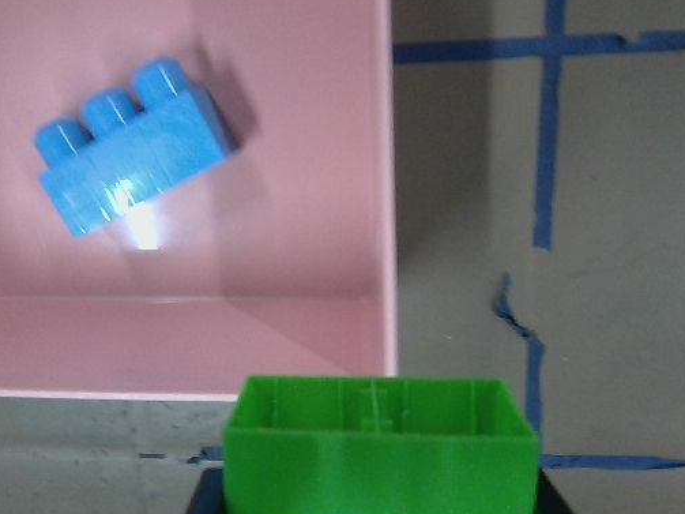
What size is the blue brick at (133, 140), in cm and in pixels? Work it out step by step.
Physical span ≈ 9.7 cm
Endpoints: (45, 190), (210, 98)
Span in the image = √((210 − 45)² + (190 − 98)²) = 189 px
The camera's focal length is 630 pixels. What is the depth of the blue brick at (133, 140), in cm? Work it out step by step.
Depth = focal length × physical span ÷ span in the image = 630 × 9.7 ÷ 189 = 32.3 cm
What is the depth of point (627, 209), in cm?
33.5
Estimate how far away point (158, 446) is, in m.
0.410
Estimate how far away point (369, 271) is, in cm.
35.8
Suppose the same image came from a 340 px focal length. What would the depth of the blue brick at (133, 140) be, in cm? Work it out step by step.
Depth = focal length × physical span ÷ span in the image = 340 × 9.7 ÷ 189 = 17.4 cm
